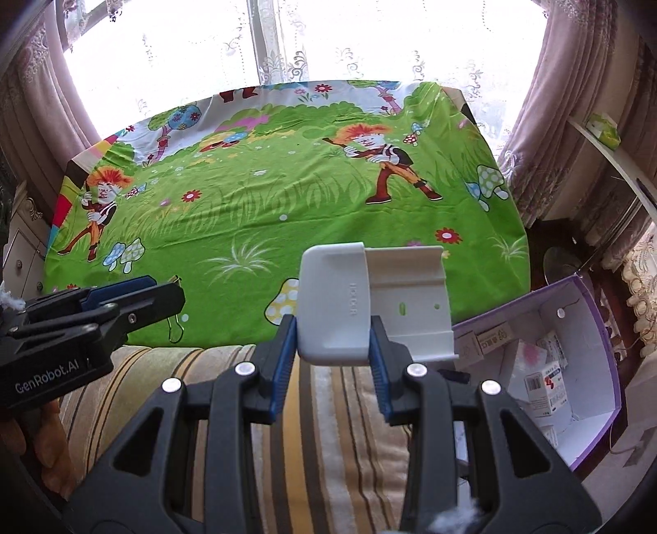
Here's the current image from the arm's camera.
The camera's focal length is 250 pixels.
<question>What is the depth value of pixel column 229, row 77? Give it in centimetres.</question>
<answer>Approx. 57.8 cm</answer>
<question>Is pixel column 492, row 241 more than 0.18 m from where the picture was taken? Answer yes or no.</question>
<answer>Yes</answer>
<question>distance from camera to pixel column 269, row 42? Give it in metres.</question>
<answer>Approx. 0.487 m</answer>
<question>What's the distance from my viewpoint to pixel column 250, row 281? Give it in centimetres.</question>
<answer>Approx. 27.4 cm</answer>
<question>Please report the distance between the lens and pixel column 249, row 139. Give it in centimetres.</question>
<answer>Approx. 48.1 cm</answer>
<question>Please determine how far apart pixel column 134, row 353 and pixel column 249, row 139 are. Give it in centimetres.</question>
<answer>Approx. 46.3 cm</answer>
